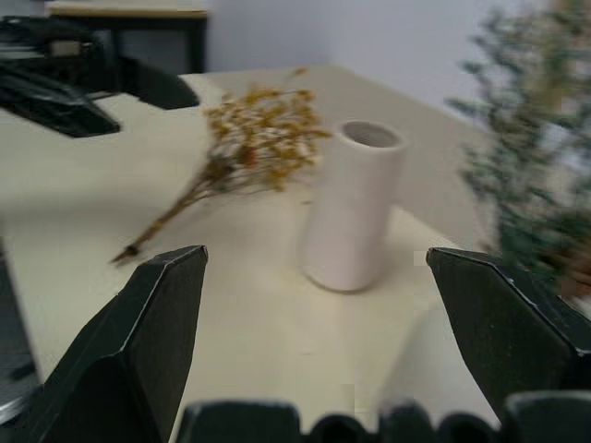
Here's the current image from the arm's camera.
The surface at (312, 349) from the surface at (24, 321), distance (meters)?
The surface at (24, 321) lies at a distance from the surface at (312, 349) of about 0.221 m.

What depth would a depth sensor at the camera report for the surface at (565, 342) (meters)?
From where the picture was taken, the surface at (565, 342) is about 0.059 m away.

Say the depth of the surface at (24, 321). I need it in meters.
The estimated depth of the surface at (24, 321) from the camera is 0.273 m.

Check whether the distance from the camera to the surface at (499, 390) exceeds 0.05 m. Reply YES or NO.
YES.

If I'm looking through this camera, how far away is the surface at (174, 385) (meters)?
Relative to the camera, the surface at (174, 385) sits at a depth of 0.074 m.

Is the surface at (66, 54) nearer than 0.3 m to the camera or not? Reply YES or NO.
YES.

